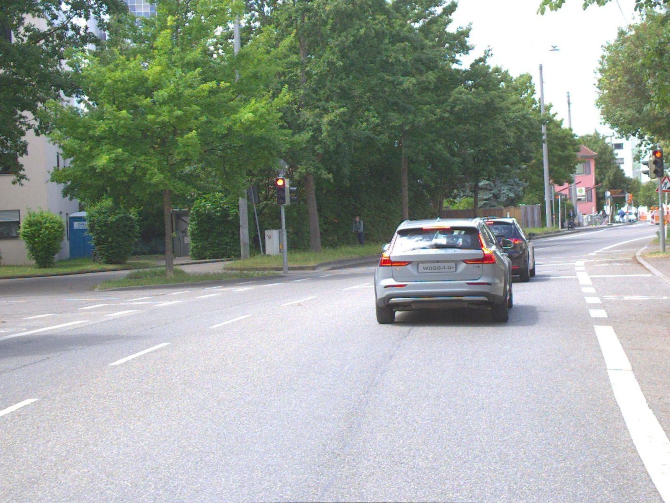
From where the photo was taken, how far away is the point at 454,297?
1929 centimetres

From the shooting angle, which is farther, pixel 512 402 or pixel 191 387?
pixel 191 387

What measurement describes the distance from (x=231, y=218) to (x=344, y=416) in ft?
172

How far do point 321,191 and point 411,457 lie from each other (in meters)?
48.4

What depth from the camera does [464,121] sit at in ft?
226

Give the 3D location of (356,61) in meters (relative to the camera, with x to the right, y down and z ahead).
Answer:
(0.80, -6.99, 53.15)

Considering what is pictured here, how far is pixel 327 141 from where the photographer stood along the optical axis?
52847 millimetres

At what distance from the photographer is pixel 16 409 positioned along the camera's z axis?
39.1 feet

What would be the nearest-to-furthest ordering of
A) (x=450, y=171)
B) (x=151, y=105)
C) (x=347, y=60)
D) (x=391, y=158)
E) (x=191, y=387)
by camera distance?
(x=191, y=387) → (x=151, y=105) → (x=347, y=60) → (x=391, y=158) → (x=450, y=171)

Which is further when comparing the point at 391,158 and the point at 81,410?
the point at 391,158

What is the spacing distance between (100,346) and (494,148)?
58.3 meters

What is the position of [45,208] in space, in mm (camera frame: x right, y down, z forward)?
(-12254, -1828, 60772)

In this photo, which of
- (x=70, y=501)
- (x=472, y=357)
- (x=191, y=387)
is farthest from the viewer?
(x=472, y=357)

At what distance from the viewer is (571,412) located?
36.8 feet

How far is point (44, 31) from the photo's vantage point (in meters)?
52.8

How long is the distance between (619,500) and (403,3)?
59.1 meters

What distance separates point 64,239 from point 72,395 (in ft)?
151

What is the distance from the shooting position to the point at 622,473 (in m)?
8.54

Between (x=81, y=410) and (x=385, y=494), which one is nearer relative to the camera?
(x=385, y=494)

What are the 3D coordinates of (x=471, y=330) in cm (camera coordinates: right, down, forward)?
(181, 103, 1896)

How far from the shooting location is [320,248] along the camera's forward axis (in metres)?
60.5

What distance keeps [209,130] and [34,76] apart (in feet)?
21.3

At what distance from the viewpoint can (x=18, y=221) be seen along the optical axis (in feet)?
200
